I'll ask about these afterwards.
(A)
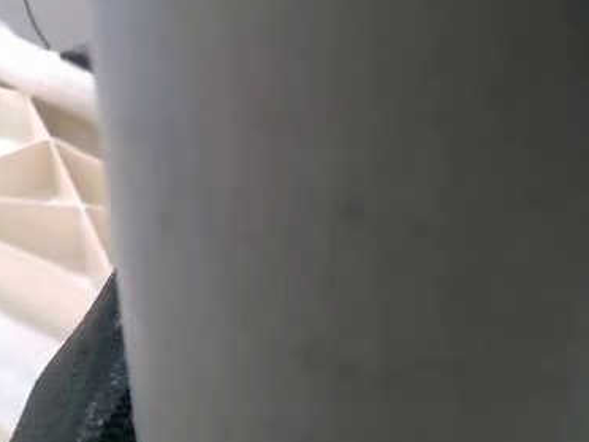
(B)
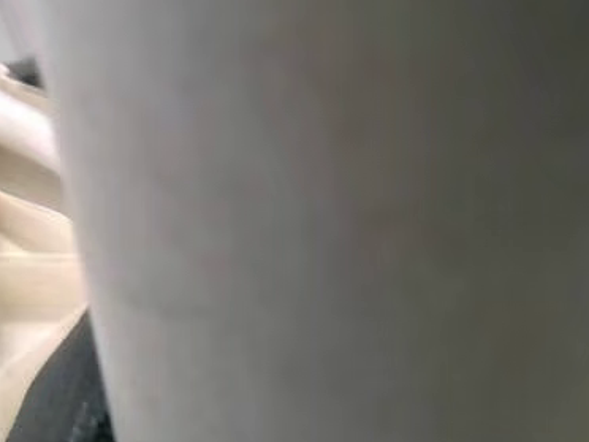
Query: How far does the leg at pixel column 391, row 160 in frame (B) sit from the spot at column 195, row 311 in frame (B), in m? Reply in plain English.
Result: A straight line from the spot at column 195, row 311 in frame (B) to the leg at pixel column 391, row 160 in frame (B) would be 0.021 metres long.
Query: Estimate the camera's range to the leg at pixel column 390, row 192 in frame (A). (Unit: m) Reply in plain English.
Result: The camera is separated from the leg at pixel column 390, row 192 in frame (A) by 0.047 metres.
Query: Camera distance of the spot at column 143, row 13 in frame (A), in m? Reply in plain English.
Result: The spot at column 143, row 13 in frame (A) appears at a camera distance of 0.047 metres.
